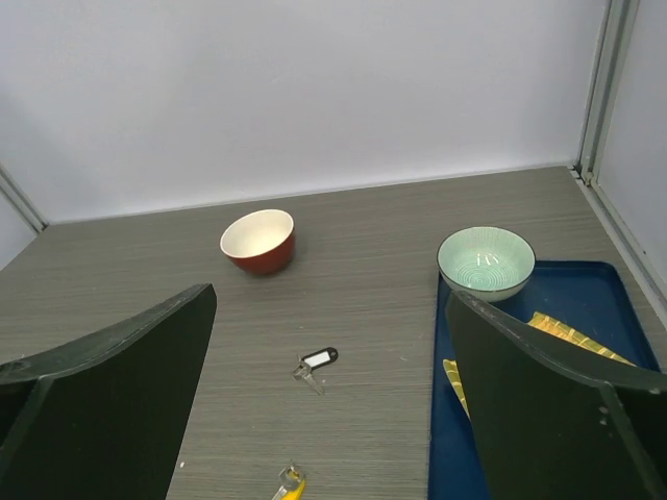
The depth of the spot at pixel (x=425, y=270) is 22.6 inches.
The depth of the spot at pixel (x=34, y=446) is 2.5 inches.
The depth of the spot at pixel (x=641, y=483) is 2.4 inches.
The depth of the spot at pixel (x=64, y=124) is 31.5 inches.
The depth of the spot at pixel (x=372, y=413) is 16.9 inches.
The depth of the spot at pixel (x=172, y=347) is 4.5 inches.
